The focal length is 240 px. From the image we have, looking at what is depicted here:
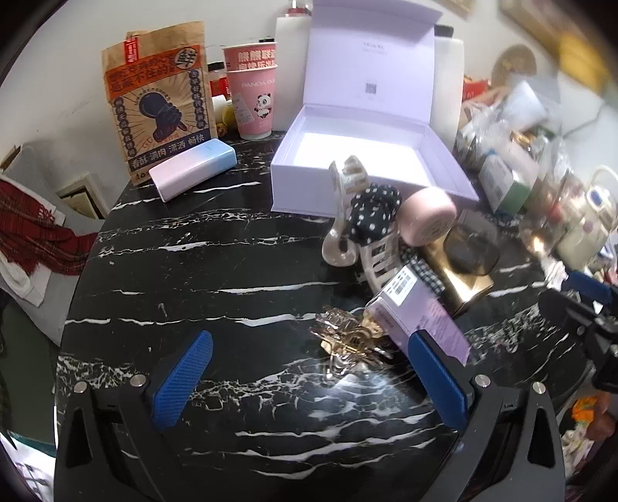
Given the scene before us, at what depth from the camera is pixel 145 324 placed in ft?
0.558

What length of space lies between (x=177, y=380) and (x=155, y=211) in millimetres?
265

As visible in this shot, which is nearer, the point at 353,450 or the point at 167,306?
the point at 353,450

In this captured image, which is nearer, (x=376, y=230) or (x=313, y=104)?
(x=376, y=230)

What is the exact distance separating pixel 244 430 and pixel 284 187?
21.7 cm

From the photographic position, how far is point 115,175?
58.6 cm

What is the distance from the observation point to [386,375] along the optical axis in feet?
0.511

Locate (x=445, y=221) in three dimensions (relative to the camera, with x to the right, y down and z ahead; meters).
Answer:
(0.105, -0.030, 0.158)

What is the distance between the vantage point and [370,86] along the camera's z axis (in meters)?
0.311

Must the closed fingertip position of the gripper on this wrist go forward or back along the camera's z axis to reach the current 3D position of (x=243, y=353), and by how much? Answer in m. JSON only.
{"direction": "forward", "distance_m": 0.034}

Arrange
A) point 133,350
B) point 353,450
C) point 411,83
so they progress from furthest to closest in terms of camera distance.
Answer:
point 411,83 → point 133,350 → point 353,450

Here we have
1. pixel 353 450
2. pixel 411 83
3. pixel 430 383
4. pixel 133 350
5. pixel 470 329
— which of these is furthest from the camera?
pixel 411 83

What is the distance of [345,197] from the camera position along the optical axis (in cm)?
16.9

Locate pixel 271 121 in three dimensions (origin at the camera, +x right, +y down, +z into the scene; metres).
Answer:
(-0.065, -0.250, 0.368)

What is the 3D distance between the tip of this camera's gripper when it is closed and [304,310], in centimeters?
5.8

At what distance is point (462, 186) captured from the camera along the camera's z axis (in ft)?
0.769

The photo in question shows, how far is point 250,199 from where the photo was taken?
0.270m

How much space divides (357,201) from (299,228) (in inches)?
4.02

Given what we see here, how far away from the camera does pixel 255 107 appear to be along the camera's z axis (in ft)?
1.052

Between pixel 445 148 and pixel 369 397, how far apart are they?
0.332 meters

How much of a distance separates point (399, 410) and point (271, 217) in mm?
221

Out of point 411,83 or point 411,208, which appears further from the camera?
point 411,83

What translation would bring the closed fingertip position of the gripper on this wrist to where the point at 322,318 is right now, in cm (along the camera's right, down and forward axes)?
(1.0, 0.3, 2.0)

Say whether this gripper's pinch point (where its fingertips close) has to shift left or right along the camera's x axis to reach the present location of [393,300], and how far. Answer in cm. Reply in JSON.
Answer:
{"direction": "right", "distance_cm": 5.5}

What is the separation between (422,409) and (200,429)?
16.4cm

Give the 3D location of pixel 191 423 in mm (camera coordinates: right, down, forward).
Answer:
(-84, 118, 126)

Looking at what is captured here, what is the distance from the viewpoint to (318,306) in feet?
0.625
